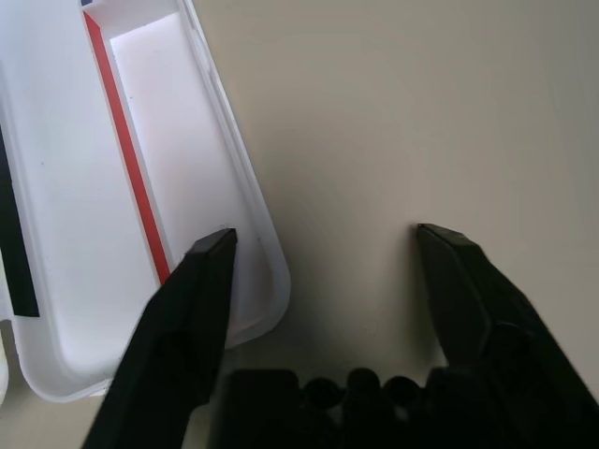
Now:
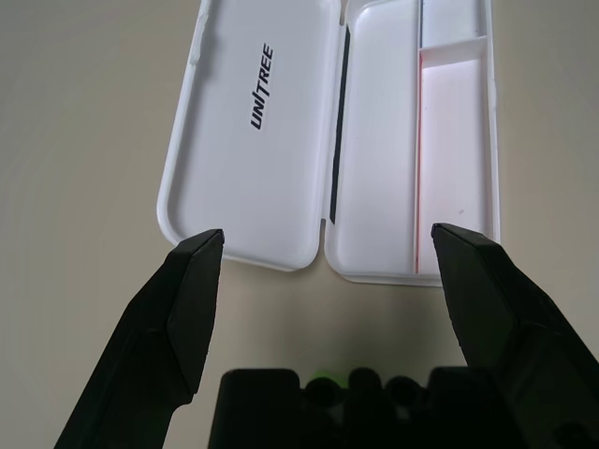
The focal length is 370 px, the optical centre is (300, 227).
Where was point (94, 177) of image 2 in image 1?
out of view
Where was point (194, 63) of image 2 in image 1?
out of view
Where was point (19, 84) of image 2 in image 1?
out of view
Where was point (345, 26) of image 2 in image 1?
out of view
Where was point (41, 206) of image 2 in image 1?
out of view
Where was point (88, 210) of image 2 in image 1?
out of view
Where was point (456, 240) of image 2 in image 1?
on the gripper
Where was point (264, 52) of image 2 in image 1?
out of view
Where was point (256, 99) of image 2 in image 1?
out of view
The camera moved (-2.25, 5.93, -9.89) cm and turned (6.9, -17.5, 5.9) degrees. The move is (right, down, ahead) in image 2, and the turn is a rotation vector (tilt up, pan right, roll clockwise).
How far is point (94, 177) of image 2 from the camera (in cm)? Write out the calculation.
Same point in image 1: out of view, so can't triangulate
Depth by eye ≈ 30.7 cm
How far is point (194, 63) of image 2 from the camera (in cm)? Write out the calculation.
Same point in image 1: out of view, so can't triangulate
Depth by eye ≈ 17.3 cm
